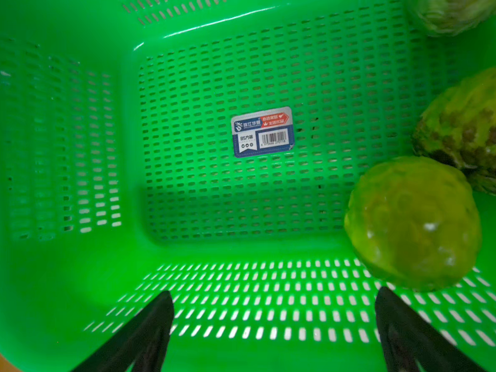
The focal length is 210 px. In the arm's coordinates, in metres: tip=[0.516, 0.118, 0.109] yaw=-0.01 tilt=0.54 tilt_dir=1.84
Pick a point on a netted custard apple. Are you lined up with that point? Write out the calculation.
Netted custard apple: at (492, 128)
Where the gripper would land: (287, 253)
Error right in the picture ≈ 0.109 m
Error up in the picture ≈ 0.079 m
Picture right, in the arm's axes = (cos(yaw), sin(yaw)) = (cos(-0.01), sin(-0.01)) = (1.000, -0.010)
Picture up, in the arm's axes = (-sin(yaw), cos(yaw)) = (0.010, 1.000)
Move = error right · picture right + error up · picture up = 0.109 · (1.000, -0.010) + 0.079 · (0.010, 1.000) = (0.110, 0.078) m
Target = tip + move = (0.516, 0.118) + (0.110, 0.078) = (0.626, 0.196) m
Distance to move = √(0.110² + 0.078²) = 0.135 m
Lined up (within 0.02 m)? 0.135 ≥ 0.02, so no
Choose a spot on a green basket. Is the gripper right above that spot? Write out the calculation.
Green basket: at (117, 206)
Where the gripper would land: (287, 253)
Error right in the picture ≈ -0.162 m
Error up in the picture ≈ 0.035 m
Picture right, in the arm's axes = (cos(yaw), sin(yaw)) = (cos(-0.01), sin(-0.01)) = (1.000, -0.010)
Picture up, in the arm's axes = (-sin(yaw), cos(yaw)) = (0.010, 1.000)
Move = error right · picture right + error up · picture up = -0.162 · (1.000, -0.010) + 0.035 · (0.010, 1.000) = (-0.162, 0.037) m
Target = tip + move = (0.516, 0.118) + (-0.162, 0.037) = (0.354, 0.155) m
Distance to move = √((-0.162)² + 0.037²) = 0.166 m
Lined up (within 0.02 m)? 0.166 ≥ 0.02, so no
